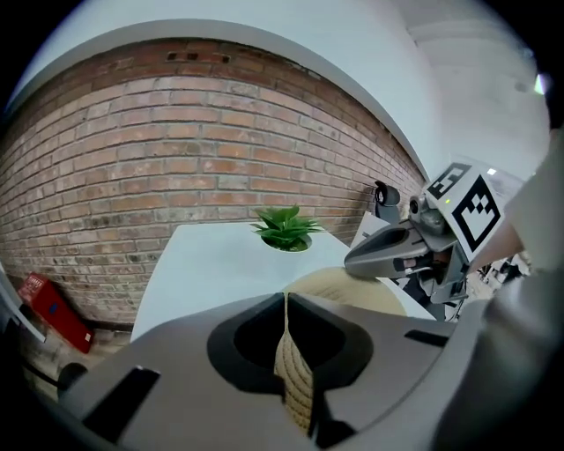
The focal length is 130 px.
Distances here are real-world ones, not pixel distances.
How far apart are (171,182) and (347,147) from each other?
835 millimetres

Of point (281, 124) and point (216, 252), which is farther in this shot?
point (281, 124)

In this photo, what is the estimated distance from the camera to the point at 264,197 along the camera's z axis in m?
0.552

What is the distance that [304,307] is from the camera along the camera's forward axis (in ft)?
0.272

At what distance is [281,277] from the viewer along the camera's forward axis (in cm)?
30.2

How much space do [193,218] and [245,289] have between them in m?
0.365

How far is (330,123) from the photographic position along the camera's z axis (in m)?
0.531

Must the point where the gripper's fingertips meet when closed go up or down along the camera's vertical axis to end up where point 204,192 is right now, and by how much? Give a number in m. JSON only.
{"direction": "up", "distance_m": 0.176}

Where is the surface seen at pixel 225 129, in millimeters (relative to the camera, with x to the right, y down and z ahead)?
(-203, -336, 377)

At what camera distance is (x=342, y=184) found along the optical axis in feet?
2.368

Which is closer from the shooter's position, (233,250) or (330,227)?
(233,250)

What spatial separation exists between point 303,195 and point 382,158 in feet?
2.522

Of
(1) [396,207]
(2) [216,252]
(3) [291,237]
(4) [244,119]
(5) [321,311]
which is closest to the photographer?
(5) [321,311]

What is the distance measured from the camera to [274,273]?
12.32 inches

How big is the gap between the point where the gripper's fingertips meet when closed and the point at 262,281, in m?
0.198

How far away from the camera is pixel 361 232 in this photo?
69.5 cm

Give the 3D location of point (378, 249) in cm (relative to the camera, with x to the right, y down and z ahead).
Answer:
(12.3, 3.1, 15.0)

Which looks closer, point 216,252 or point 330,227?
point 216,252

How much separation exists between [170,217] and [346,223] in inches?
39.13

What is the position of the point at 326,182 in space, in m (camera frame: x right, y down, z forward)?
(0.225, -0.230, 0.667)

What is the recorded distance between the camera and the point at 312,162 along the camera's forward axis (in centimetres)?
58.0

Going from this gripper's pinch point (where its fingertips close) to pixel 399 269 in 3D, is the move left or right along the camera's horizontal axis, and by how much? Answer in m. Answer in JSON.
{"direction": "right", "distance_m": 0.127}

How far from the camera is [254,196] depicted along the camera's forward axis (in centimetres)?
53.0

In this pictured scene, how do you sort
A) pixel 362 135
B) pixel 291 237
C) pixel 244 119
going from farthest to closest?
pixel 362 135, pixel 244 119, pixel 291 237

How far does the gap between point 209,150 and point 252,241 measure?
1.149 ft

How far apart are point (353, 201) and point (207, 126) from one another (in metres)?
0.891

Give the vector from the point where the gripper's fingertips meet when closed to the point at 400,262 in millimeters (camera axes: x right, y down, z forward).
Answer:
(124, -12, 10)
